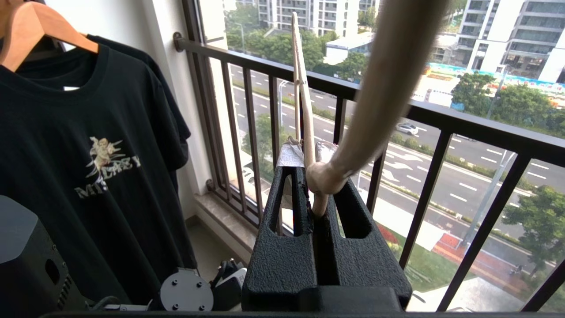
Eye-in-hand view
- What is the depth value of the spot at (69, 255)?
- 21.1 inches.
